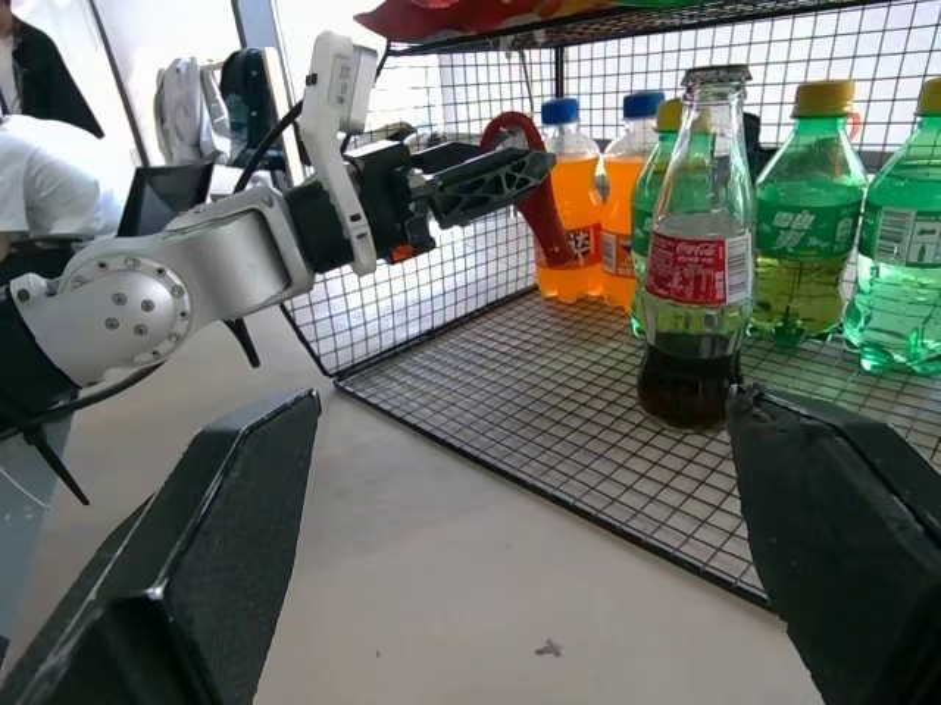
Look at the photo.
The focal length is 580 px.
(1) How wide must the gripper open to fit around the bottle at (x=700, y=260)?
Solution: 47mm.
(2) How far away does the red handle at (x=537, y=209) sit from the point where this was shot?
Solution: 349mm.
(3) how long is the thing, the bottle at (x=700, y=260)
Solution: 177mm.
